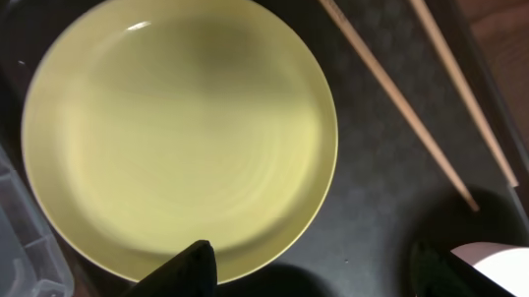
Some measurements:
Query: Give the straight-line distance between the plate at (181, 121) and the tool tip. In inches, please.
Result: 6 in
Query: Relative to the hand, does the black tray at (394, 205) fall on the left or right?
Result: right
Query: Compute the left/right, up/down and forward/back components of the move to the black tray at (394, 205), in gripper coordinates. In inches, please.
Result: 2 in to the right, then 3 in down, then 5 in forward
